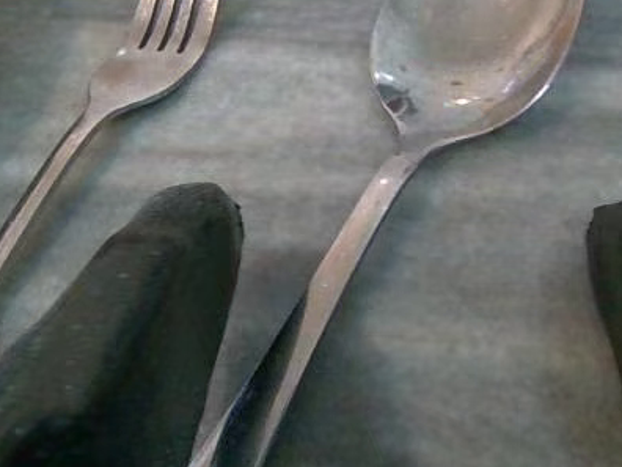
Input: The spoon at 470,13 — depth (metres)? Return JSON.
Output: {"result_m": 0.126}
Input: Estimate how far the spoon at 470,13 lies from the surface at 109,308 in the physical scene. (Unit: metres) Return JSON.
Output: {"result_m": 0.095}
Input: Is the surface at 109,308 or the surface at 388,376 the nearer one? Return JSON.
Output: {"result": "surface at 109,308"}
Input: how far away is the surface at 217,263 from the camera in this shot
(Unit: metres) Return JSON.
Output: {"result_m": 0.094}
